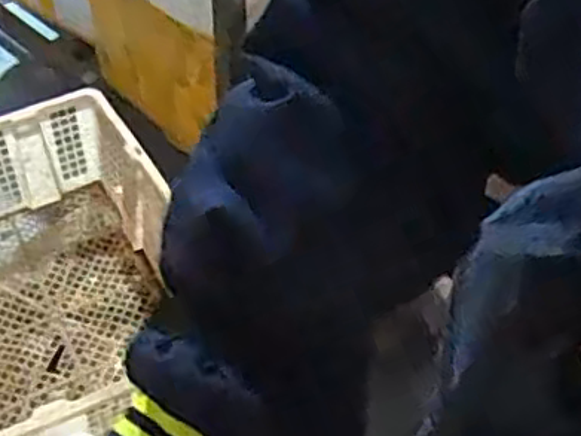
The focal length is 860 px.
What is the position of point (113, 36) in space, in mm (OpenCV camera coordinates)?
(-410, -422, 1955)

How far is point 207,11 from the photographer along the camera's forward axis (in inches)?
56.27

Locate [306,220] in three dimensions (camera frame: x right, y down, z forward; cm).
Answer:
(0.6, 0.1, 36.4)

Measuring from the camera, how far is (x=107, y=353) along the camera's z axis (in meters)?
1.101

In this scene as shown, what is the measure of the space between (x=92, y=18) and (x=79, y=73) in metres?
0.138

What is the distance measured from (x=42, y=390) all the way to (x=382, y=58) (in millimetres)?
835

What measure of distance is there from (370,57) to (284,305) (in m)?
0.108

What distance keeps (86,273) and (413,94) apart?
2.962 ft

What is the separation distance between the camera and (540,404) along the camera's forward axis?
0.431m

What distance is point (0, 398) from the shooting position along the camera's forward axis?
1.039m

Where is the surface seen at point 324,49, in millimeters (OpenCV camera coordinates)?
(13, -70, 363)

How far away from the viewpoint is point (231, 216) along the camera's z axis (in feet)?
1.185

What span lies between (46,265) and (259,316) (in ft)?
2.904

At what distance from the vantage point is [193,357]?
13.75 inches

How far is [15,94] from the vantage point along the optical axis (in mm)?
2037

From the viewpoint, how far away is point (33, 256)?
3.919 feet

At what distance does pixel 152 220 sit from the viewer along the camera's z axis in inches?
47.75
